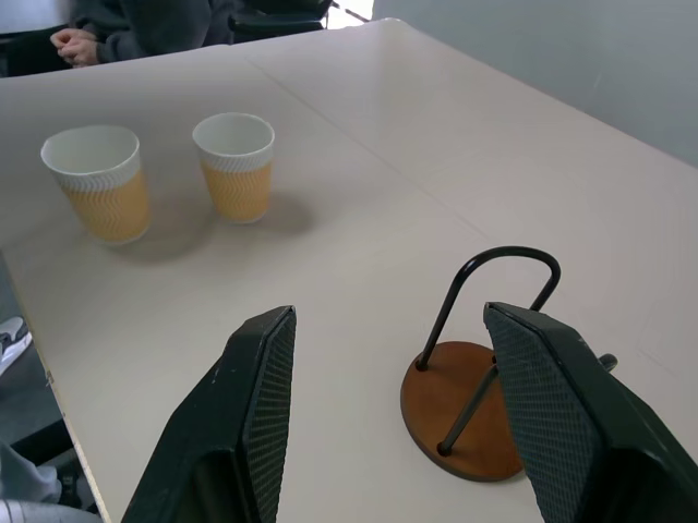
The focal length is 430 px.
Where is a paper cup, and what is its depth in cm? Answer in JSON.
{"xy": [233, 142], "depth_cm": 40.6}
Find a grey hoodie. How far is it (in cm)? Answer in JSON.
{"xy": [132, 27], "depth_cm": 89.0}
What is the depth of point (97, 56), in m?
0.904
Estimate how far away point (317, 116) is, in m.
0.573
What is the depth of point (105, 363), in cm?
30.8
